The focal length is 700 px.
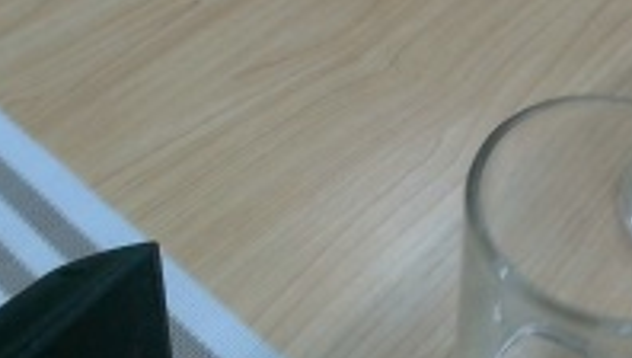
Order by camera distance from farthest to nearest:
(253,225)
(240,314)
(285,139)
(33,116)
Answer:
(33,116), (285,139), (253,225), (240,314)

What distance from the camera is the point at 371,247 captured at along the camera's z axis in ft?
0.882

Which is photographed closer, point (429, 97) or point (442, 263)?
point (442, 263)

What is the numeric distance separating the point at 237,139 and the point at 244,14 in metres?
0.086

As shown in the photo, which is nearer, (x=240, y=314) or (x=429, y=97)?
(x=240, y=314)

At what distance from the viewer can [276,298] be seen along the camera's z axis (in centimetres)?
25.9

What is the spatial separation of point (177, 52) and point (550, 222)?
0.724 feet

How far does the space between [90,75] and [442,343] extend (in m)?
0.211

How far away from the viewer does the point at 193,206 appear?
11.49 inches

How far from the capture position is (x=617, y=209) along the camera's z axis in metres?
0.184

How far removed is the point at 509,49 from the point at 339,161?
0.107m

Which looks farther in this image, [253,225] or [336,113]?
[336,113]

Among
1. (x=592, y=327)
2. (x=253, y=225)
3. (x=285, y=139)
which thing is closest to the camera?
(x=592, y=327)

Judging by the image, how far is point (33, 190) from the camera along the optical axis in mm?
305

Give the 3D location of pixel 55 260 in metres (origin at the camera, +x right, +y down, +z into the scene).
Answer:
(-0.096, 0.032, 0.280)

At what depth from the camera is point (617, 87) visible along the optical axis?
0.312 meters

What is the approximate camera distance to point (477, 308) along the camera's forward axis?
0.149m

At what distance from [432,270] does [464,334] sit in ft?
0.298

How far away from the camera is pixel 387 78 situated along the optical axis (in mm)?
330

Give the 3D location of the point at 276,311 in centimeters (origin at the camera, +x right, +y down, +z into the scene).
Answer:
(-1.4, 4.8, 25.5)

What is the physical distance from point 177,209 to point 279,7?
13.2 centimetres

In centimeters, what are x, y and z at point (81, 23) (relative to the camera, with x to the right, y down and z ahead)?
(-11.2, -7.5, 37.4)

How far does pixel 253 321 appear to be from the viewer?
0.833 feet
